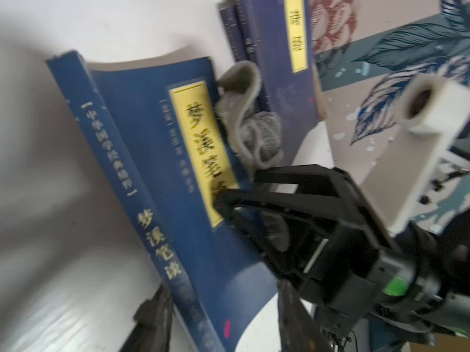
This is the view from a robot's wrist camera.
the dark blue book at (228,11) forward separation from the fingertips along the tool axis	207 mm
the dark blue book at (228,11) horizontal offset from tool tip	Right 5 mm
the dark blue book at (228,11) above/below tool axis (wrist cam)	Up 86 mm
